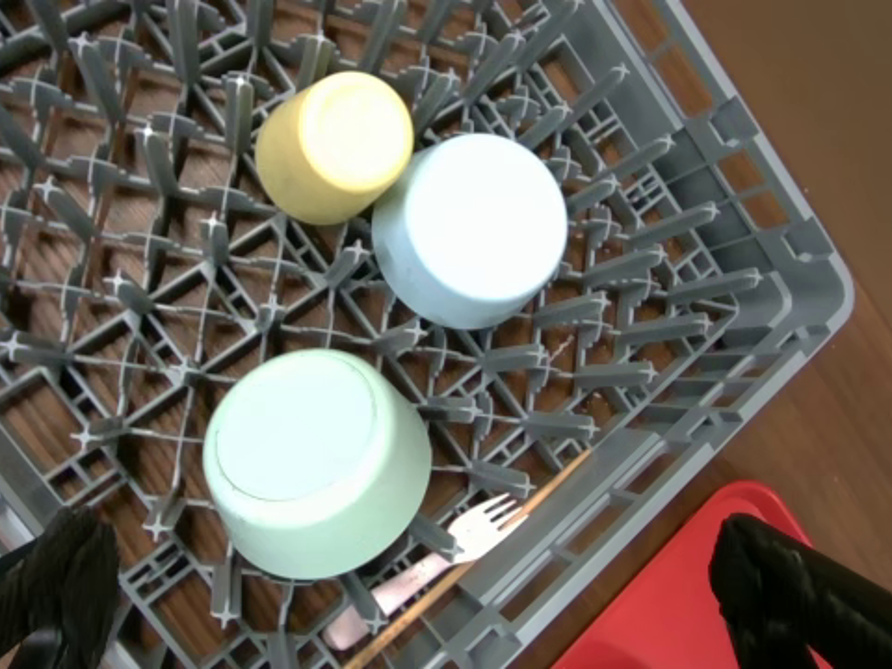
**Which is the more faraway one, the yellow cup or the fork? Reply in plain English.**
The fork is farther.

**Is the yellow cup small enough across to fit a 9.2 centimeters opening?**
Yes

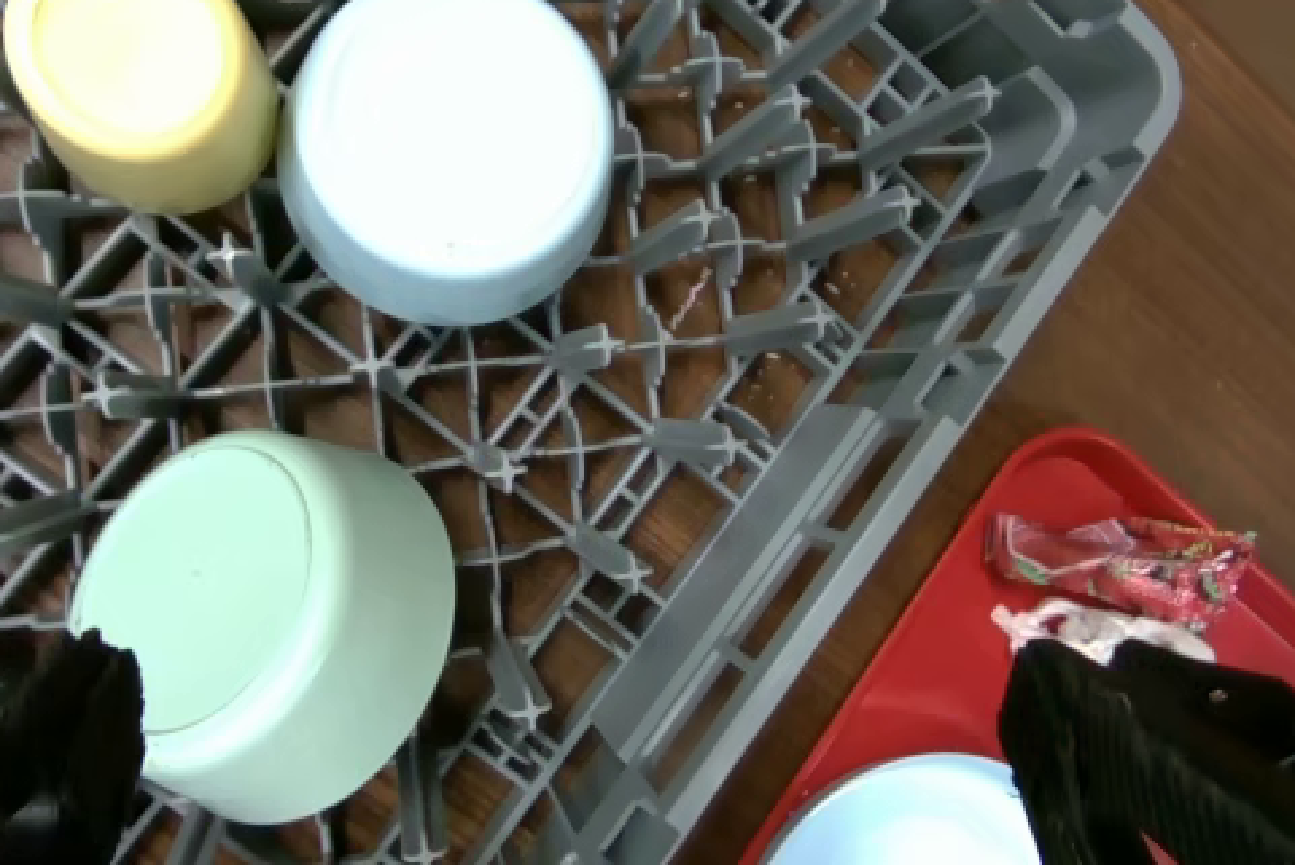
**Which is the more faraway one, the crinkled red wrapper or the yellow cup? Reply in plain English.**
The crinkled red wrapper is farther.

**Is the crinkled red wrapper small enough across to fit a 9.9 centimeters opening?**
Yes

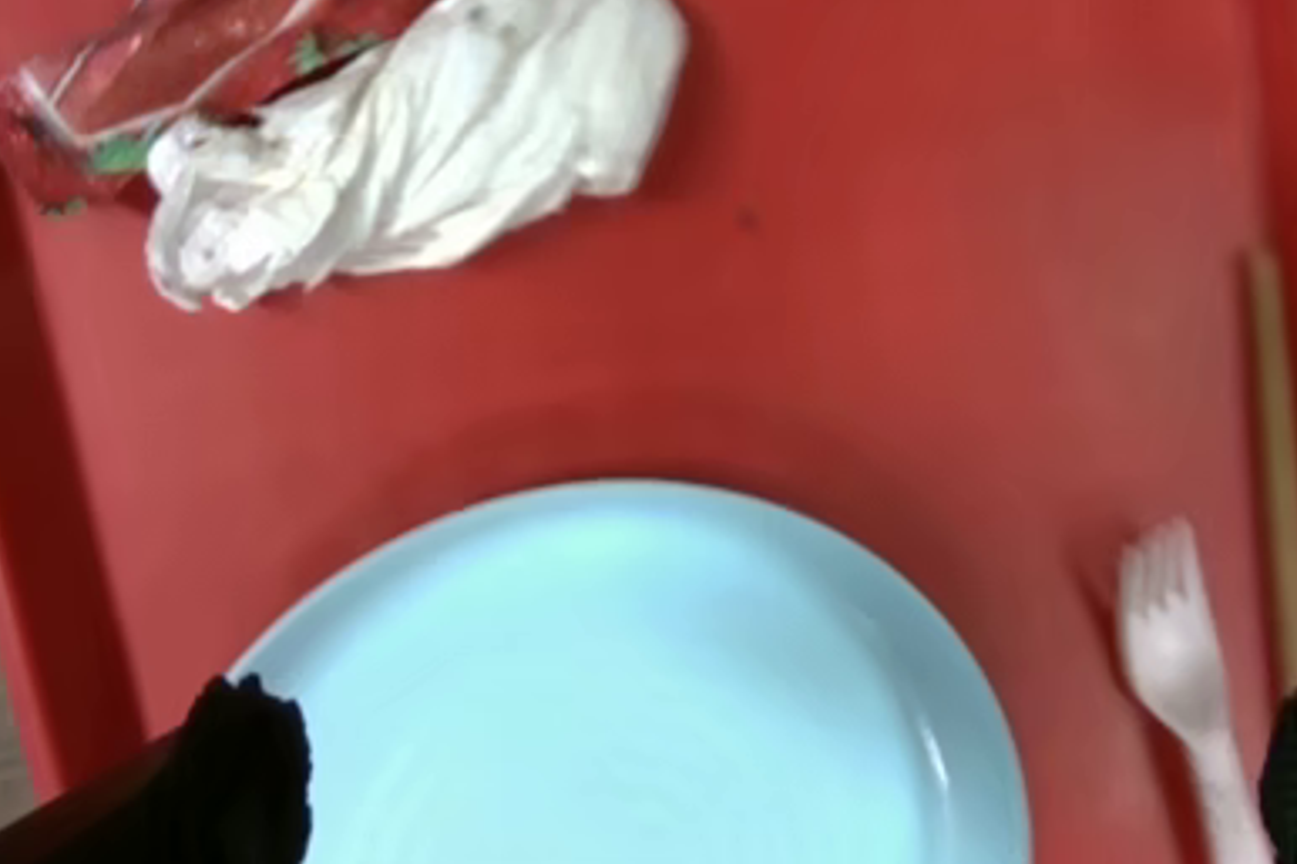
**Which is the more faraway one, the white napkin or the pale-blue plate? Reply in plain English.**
The pale-blue plate is farther.

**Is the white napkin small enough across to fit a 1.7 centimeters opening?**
No

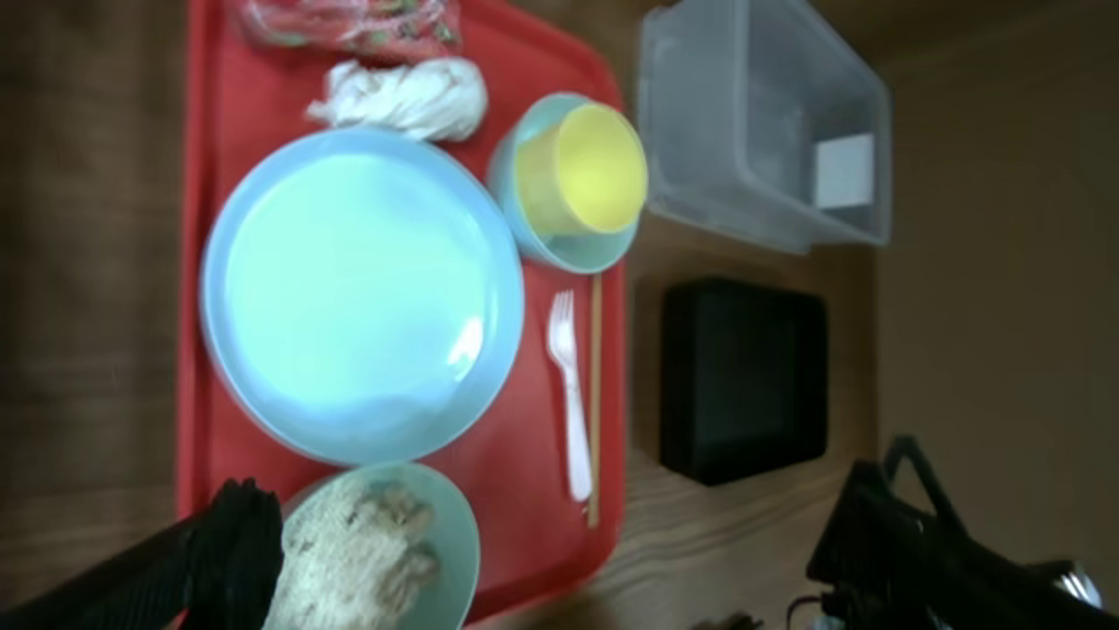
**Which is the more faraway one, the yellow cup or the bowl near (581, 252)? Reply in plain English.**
The bowl is farther.

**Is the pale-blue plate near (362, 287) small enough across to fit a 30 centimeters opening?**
Yes

